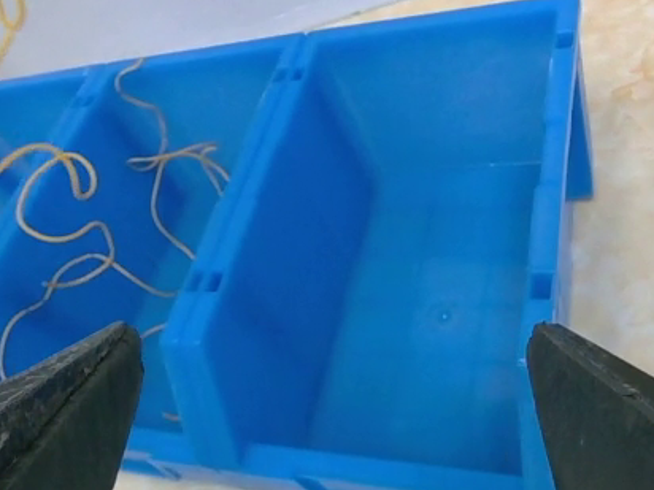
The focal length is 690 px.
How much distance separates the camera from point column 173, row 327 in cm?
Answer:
29.9
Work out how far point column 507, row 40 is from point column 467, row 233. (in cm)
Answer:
11.5
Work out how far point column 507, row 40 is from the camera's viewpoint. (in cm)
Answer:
35.3
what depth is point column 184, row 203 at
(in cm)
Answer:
51.2
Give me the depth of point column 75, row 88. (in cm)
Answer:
47.6
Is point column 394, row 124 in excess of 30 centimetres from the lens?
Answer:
yes
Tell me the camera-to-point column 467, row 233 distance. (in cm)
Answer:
40.8
